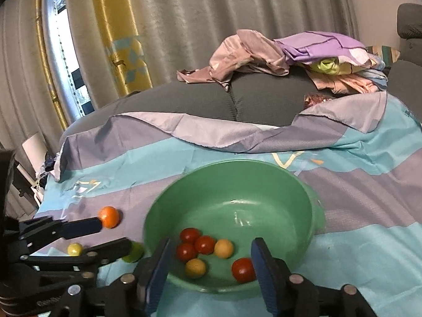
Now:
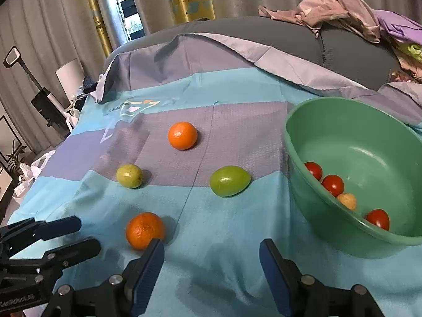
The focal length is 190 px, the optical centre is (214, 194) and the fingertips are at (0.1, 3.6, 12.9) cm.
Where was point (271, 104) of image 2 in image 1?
[171, 178]
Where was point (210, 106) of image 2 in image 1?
[128, 189]
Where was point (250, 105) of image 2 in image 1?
[155, 183]
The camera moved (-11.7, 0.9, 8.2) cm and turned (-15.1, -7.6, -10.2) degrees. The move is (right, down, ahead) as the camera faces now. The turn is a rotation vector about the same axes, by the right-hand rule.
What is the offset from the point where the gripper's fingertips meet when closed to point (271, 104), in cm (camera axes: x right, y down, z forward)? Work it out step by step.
Same point in image 1: (171, 178)
Lens distortion: too large to triangulate
Depth ≈ 27.9 cm
Right of the camera ≈ 9.5 cm
Down from the camera ≈ -14.9 cm
Offset = (right, down, depth) − fingertips = (9.5, -14.9, 27.9) − (0.1, 3.6, 12.9) = (9.4, -18.5, 15.0) cm
Between the fingers? no
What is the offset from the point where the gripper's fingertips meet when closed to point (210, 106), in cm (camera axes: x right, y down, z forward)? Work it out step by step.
Same point in image 1: (128, 189)
Lens distortion: too large to triangulate
Depth ≈ 31.0 cm
Right of the camera ≈ -0.6 cm
Down from the camera ≈ -15.5 cm
Offset = (right, down, depth) − fingertips = (-0.6, -15.5, 31.0) − (0.1, 3.6, 12.9) = (-0.7, -19.1, 18.1) cm
Between the fingers? no
